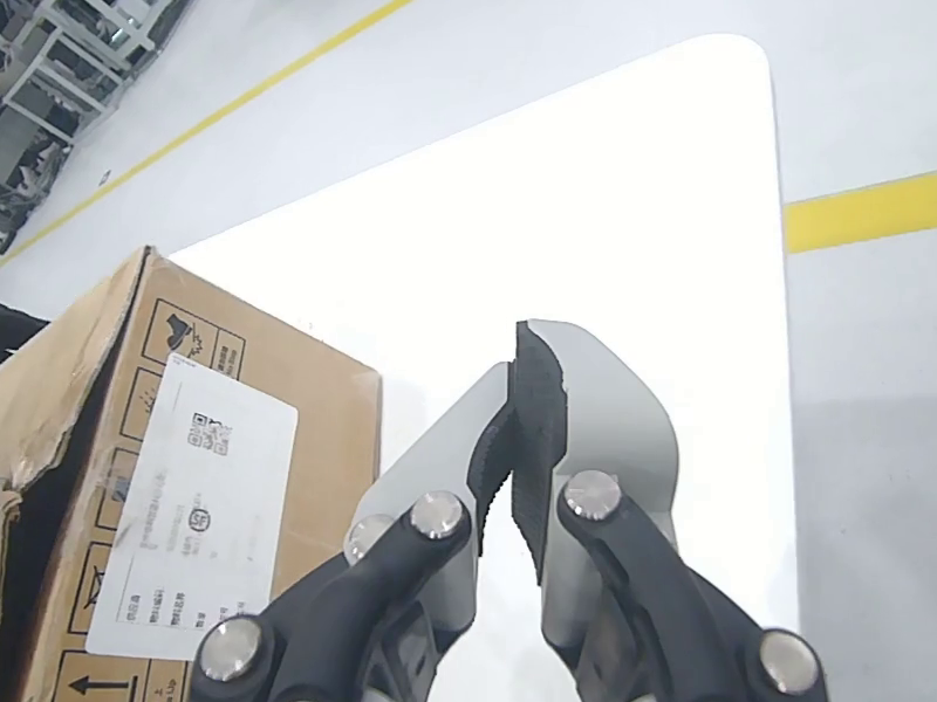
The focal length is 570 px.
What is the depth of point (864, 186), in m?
0.884
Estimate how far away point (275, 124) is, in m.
2.297
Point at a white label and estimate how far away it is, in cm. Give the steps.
Location: (202, 515)
Edge pixels: (165, 658), (244, 385)
Size in the image = sqrt((244 - 165)**2 + (658 - 385)**2) = 284 px
Actual size ~ 12.4 cm
Depth = focal length * actual size / size in the image = 570 * 12.4 / 284 = 24.9 cm
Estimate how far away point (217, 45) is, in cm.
322.6
